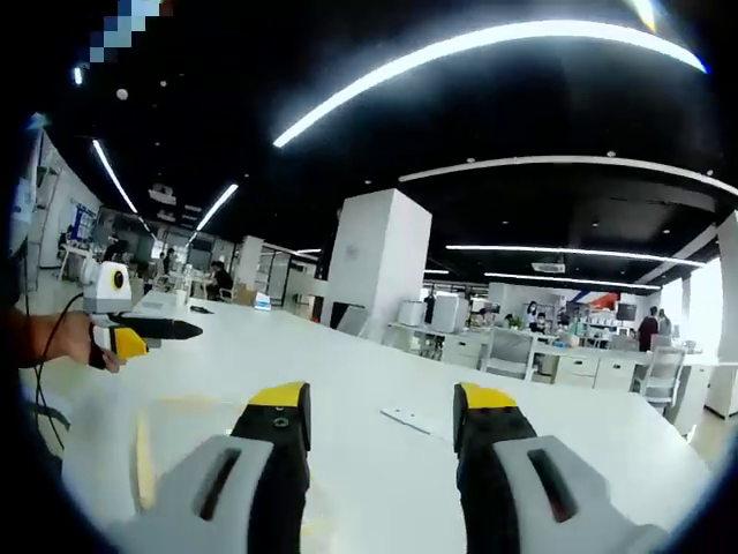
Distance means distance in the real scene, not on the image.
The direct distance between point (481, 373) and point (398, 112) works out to 2472 millimetres.
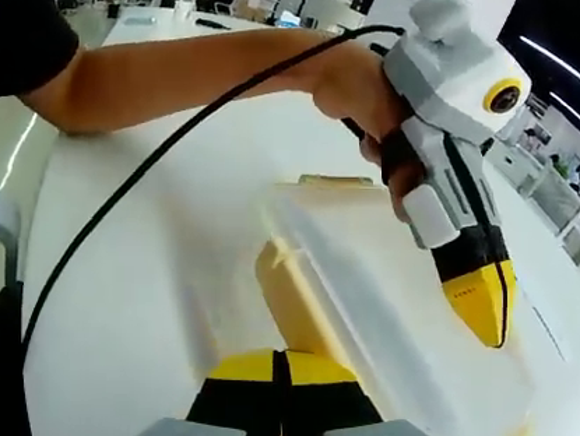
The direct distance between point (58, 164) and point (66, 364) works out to 195 millimetres.
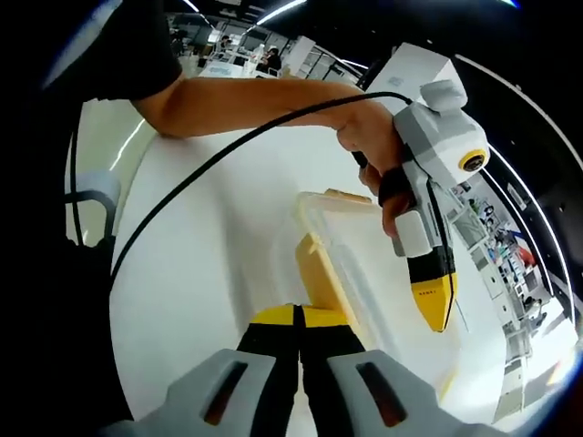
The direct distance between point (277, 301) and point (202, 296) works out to 65 millimetres.
